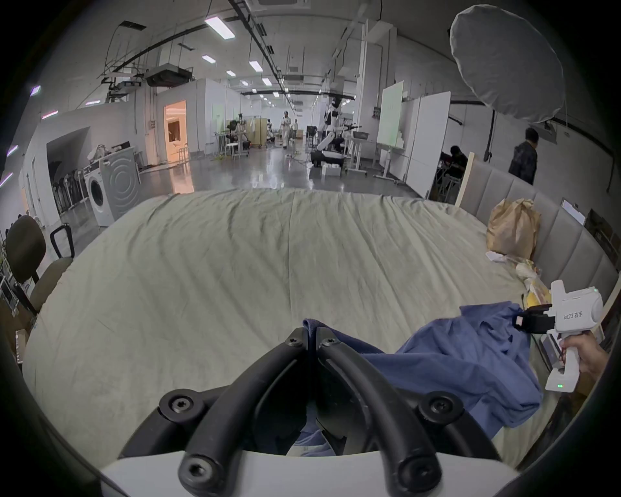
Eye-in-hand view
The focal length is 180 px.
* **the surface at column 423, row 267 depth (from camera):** 17.2 inches
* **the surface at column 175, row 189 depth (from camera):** 103.8 inches
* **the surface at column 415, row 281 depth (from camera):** 15.4 inches
